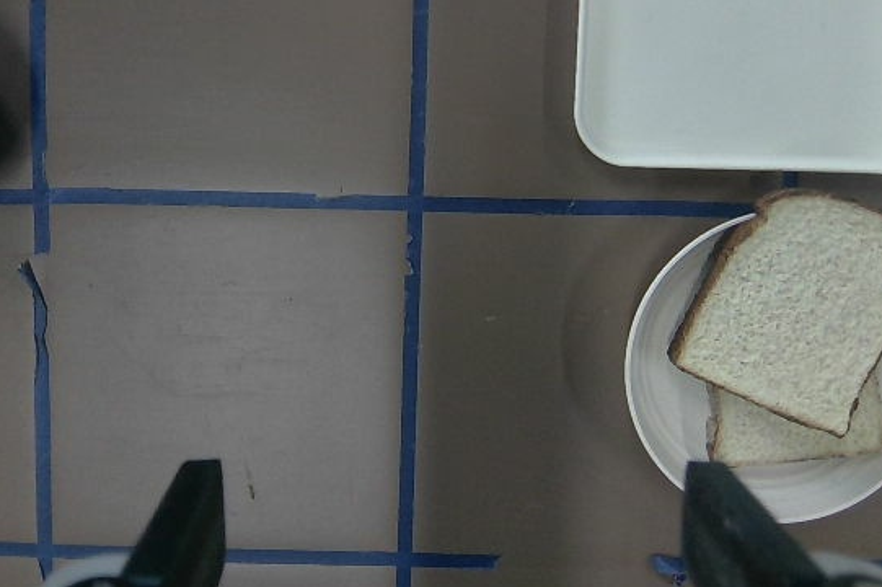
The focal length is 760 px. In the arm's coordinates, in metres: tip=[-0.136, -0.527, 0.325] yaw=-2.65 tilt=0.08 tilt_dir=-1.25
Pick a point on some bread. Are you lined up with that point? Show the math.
Bread: at (793, 318)
Where the gripper would land: (406, 280)
Gap right in the picture ~ 0.231 m
Gap up in the picture ~ -0.025 m
Picture right, in the arm's axes = (cos(yaw), sin(yaw)) = (cos(-2.65), sin(-2.65)) = (-0.882, -0.472)
Picture up, in the arm's axes = (-sin(yaw), cos(yaw)) = (0.472, -0.882)
Move = gap right * picture right + gap up * picture up = 0.231 * (-0.882, -0.472) + (-0.025) * (0.472, -0.882) = (-0.216, -0.087) m
New position = tip + move = (-0.136, -0.527) + (-0.216, -0.087) = (-0.352, -0.614) m
Distance to move = sqrt((-0.216)**2 + (-0.087)**2) = 0.233 m
Lined up (within 0.02 m)? 0.233 >= 0.02, so no
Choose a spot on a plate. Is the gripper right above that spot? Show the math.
Plate: at (665, 397)
Where the gripper would land: (406, 280)
Gap right in the picture ~ 0.167 m
Gap up in the picture ~ -0.080 m
Picture right, in the arm's axes = (cos(yaw), sin(yaw)) = (cos(-2.65), sin(-2.65)) = (-0.882, -0.472)
Picture up, in the arm's axes = (-sin(yaw), cos(yaw)) = (0.472, -0.882)
Move = gap right * picture right + gap up * picture up = 0.167 * (-0.882, -0.472) + (-0.080) * (0.472, -0.882) = (-0.185, -0.008) m
New position = tip + move = (-0.136, -0.527) + (-0.185, -0.008) = (-0.321, -0.535) m
Distance to move = sqrt((-0.185)**2 + (-0.008)**2) = 0.185 m
Lined up (within 0.02 m)? 0.185 >= 0.02, so no
